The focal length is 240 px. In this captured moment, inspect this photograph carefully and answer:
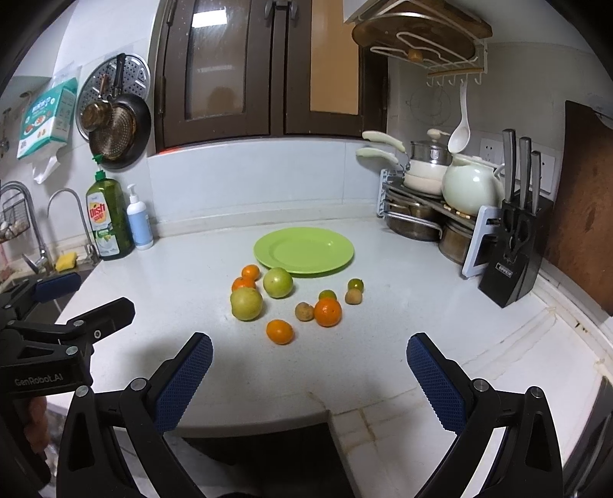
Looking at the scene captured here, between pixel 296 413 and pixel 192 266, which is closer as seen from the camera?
pixel 296 413

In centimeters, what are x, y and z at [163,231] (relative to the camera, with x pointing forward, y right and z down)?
(61.3, -44.8, -9.6)

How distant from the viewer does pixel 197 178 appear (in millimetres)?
586

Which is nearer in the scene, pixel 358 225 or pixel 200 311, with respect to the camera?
pixel 200 311

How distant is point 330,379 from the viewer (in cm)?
25.8

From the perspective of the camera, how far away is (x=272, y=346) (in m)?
0.303

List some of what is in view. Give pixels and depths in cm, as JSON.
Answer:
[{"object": "empty green plate", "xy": [304, 250], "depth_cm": 54.3}, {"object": "knife block", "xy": [500, 285], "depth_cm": 36.1}, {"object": "teapot", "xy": [473, 188], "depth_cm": 38.8}]

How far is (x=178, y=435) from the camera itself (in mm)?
184

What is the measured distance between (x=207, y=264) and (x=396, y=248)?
1.511ft

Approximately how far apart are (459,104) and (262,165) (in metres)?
0.614

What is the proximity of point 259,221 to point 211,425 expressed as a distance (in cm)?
57.8

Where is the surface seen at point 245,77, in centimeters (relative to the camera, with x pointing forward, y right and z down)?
(52.8, -19.4, -55.6)

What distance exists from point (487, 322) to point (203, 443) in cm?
47.4

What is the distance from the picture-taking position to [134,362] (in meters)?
0.244

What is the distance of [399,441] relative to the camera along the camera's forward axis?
0.180 meters

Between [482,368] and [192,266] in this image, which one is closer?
[482,368]

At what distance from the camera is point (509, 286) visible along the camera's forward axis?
0.340m

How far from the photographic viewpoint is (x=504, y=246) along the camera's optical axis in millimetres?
347
